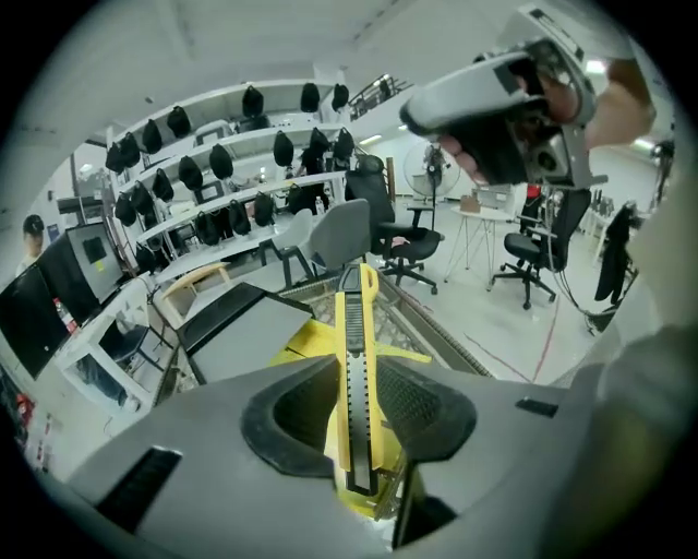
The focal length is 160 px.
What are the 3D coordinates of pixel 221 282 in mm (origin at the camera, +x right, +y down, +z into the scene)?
(-1557, 51, 1673)

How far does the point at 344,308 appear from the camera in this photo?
0.12 meters

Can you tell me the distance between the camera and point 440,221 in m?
2.94

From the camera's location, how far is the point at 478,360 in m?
0.20

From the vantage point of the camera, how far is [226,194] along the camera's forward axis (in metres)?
1.06

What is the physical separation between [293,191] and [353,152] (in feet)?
2.12

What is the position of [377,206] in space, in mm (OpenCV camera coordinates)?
(196, -539, 1180)

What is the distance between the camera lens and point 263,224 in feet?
3.65

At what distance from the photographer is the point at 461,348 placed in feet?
0.74

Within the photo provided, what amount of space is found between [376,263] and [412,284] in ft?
1.74

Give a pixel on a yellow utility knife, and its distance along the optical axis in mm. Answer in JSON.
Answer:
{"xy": [354, 361], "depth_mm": 103}

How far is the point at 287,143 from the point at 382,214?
87.4cm

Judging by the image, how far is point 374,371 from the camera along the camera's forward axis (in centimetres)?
10.1

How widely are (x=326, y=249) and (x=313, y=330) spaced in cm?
71.7

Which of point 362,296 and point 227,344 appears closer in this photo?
point 362,296

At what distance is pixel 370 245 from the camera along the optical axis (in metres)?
1.19

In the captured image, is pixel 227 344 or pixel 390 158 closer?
pixel 227 344

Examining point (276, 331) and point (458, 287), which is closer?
point (276, 331)
